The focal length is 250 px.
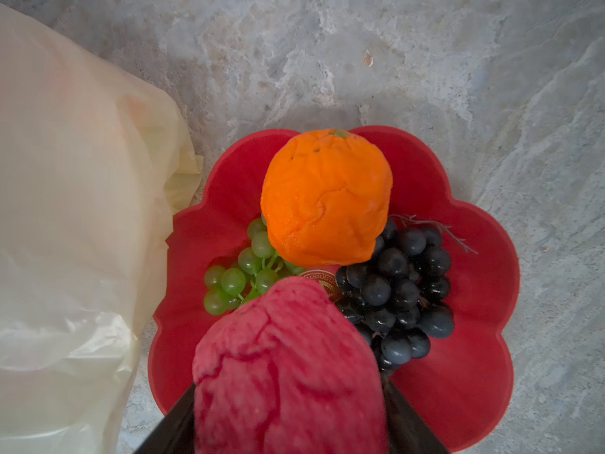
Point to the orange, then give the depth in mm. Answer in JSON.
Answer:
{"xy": [324, 197], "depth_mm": 119}

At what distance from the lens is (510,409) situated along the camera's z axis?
222 mm

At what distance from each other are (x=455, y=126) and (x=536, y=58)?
0.241 feet

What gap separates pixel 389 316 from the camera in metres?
0.159

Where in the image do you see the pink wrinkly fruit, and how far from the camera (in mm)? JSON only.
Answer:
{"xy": [289, 373], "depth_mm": 67}

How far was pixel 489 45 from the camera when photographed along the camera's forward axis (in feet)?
0.695

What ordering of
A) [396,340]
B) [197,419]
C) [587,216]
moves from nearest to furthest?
1. [197,419]
2. [396,340]
3. [587,216]

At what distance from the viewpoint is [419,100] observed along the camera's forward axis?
214 millimetres

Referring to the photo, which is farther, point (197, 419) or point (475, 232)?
point (475, 232)

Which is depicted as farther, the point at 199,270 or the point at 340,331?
the point at 199,270

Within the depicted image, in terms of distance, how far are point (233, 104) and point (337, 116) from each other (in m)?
0.087

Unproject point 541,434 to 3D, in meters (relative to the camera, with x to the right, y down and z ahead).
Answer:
(0.206, 0.167, 0.224)

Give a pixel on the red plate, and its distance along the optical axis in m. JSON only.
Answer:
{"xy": [465, 373], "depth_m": 0.185}

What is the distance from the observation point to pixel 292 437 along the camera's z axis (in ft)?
0.196

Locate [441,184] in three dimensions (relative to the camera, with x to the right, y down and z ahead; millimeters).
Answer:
(87, -24, 167)

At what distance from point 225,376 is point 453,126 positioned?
0.232 metres

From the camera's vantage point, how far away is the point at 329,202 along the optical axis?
11.9 centimetres

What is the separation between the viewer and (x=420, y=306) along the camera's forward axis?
0.570 ft

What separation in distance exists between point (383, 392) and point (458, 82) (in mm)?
225

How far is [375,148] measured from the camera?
12.9cm
